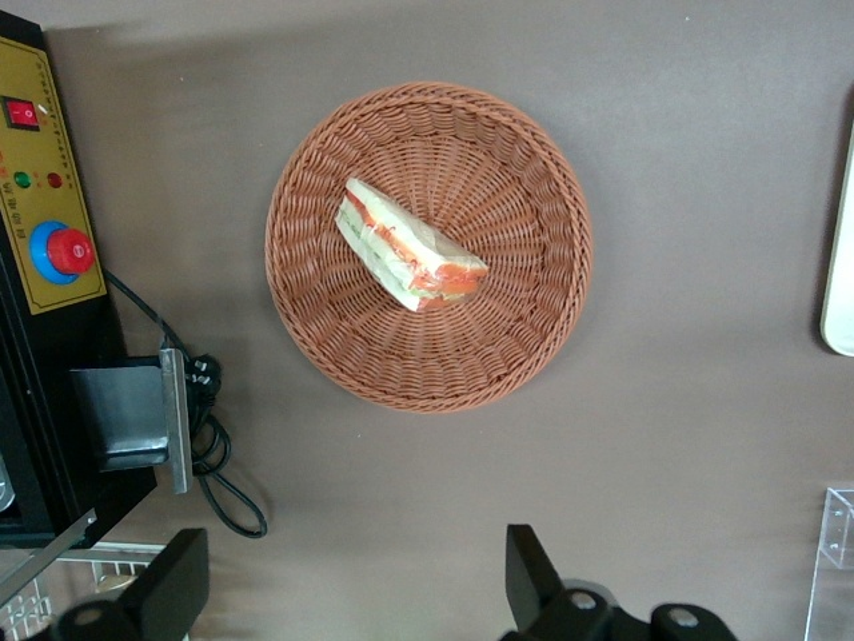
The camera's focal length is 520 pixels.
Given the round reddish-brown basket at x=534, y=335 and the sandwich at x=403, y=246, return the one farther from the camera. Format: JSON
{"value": "round reddish-brown basket"}
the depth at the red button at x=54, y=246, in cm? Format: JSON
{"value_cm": 47.1}
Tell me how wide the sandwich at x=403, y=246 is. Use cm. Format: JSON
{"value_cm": 6.3}
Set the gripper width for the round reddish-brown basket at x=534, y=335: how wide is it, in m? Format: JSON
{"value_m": 0.290}
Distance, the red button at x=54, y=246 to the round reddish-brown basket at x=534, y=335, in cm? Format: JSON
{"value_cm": 45.0}
